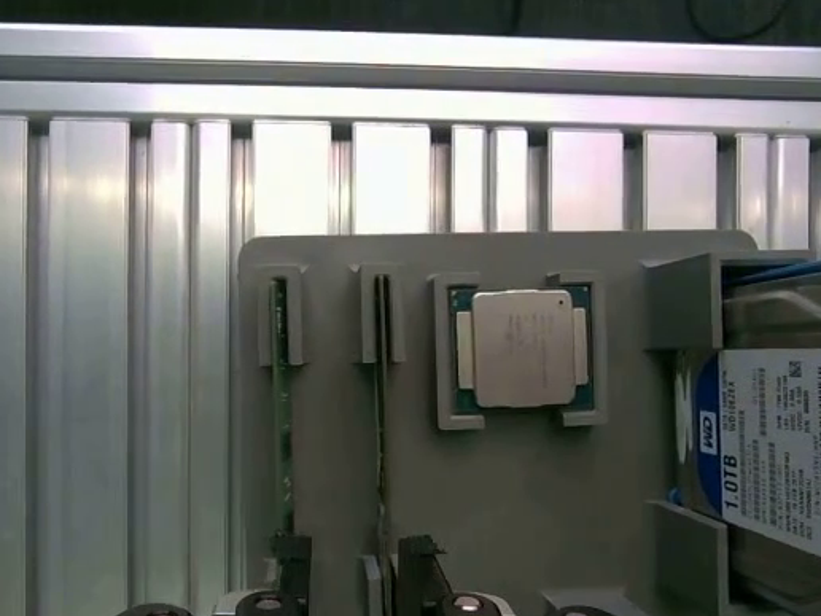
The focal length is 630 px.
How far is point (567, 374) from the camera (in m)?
0.232
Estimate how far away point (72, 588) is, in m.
0.245
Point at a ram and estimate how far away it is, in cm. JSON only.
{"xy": [382, 430], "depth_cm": 23.0}
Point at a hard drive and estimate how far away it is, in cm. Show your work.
Position in the image: (777, 463)
Edge pixels: (758, 279), (758, 596)
Apparent span = 596 - 279 = 317 px
True span ≈ 10.2 cm
Distance = focal length × true span / apparent span = 630 × 10.2 / 317 = 20.3 cm
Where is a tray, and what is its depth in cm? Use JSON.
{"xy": [524, 510], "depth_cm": 24.4}
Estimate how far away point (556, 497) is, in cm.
24.5
